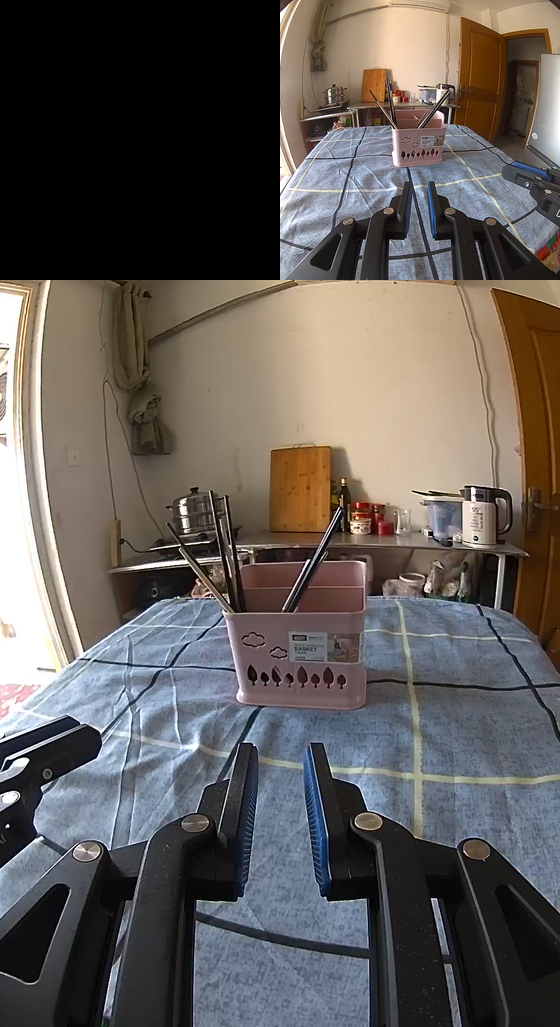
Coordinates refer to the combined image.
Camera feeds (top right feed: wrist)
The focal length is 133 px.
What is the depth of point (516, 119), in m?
2.867
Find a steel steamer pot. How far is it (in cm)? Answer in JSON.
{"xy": [334, 97], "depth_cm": 114.8}
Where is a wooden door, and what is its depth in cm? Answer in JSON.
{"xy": [481, 86], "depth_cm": 143.0}
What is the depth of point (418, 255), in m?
0.155
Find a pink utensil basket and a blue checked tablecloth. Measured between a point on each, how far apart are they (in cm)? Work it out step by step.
Pink utensil basket: at (419, 149), depth ≈ 36.2 cm
Blue checked tablecloth: at (347, 172), depth ≈ 31.7 cm
Offset across the image ≈ 20.6 cm
Depth offset = 36.2 - 31.7 = 4.5 cm
Total distance = sqrt(offset across the image^2 + depth offset^2) = sqrt(20.6^2 + 4.5^2) = 21.1 cm
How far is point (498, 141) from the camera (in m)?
2.496
